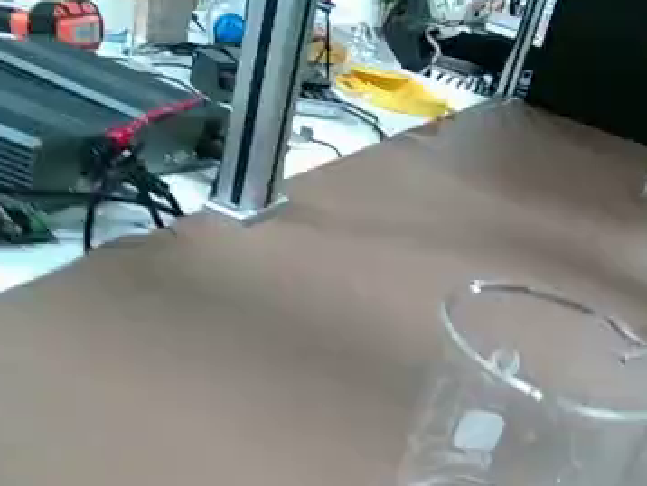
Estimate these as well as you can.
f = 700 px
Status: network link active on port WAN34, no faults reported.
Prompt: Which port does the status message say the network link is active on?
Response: The network link is active on port WAN34.

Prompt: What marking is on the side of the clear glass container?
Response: A pale, squarish patch

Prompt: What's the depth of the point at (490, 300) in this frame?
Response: Roughly 0.28 m.

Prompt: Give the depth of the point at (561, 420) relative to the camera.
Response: Roughly 0.23 m.

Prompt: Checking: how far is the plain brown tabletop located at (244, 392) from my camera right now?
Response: Roughly 0.38 m.

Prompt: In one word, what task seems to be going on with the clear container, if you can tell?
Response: Unclear

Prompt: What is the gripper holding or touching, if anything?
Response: No gripper fingers are visible, and nothing can be seen being held.

